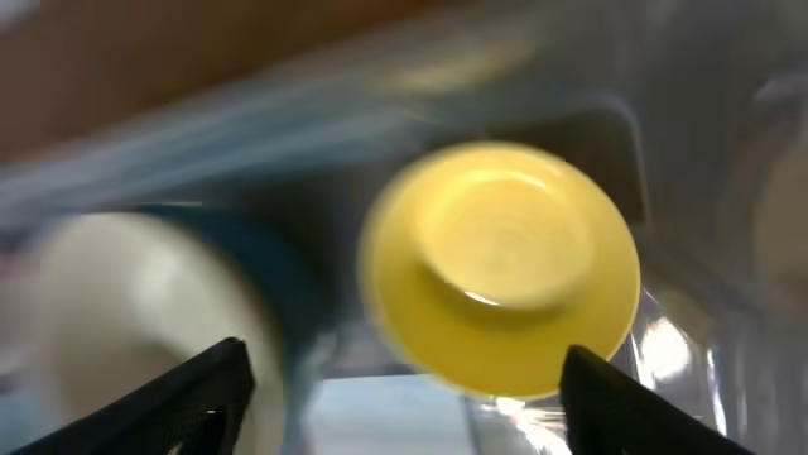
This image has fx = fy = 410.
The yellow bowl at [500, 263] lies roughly 6 inches from the fingertips.
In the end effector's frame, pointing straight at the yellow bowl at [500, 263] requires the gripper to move down.
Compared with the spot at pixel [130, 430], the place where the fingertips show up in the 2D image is higher.
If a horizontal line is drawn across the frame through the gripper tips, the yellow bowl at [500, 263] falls above it.
